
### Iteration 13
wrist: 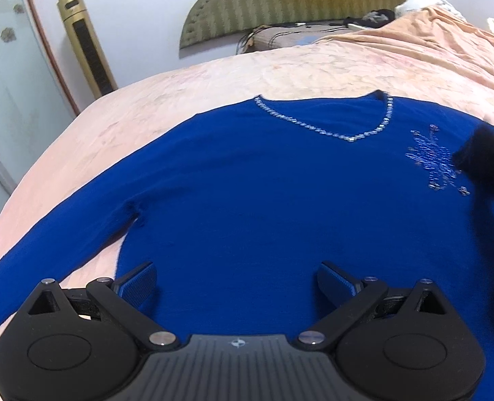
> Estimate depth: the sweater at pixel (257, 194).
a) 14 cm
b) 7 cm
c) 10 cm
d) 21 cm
d) 21 cm
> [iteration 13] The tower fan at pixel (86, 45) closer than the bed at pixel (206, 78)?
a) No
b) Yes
a) No
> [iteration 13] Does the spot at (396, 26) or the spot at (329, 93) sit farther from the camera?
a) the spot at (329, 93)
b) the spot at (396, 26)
b) the spot at (396, 26)

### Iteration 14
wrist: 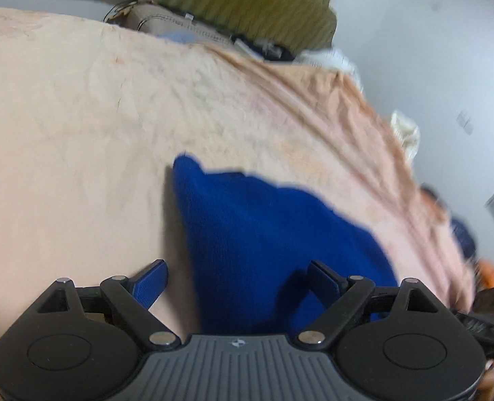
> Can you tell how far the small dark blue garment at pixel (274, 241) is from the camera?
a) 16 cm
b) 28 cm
a) 16 cm
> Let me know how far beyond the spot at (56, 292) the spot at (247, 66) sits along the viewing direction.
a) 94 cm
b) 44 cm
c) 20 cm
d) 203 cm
b) 44 cm
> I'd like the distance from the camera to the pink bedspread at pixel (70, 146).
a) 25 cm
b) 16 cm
b) 16 cm
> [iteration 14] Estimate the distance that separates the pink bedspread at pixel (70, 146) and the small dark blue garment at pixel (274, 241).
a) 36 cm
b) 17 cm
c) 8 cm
b) 17 cm
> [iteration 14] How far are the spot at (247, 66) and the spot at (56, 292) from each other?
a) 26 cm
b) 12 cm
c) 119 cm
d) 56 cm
d) 56 cm
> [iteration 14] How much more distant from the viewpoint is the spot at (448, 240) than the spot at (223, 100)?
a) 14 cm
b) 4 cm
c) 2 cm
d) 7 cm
a) 14 cm
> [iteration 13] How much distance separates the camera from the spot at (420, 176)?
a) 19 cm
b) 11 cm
a) 19 cm
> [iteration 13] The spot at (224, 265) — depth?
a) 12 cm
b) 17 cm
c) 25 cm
b) 17 cm
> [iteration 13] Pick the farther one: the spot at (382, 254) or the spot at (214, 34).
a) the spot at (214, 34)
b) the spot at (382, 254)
a) the spot at (214, 34)
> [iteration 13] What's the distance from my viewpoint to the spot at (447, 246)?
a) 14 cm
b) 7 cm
a) 14 cm
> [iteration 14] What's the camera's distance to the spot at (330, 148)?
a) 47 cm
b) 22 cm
a) 47 cm
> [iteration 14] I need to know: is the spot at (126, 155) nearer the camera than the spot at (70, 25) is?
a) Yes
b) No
a) Yes
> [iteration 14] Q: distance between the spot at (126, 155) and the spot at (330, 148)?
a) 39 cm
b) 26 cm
a) 39 cm
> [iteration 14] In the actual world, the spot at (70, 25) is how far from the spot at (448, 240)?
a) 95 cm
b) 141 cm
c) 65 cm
a) 95 cm
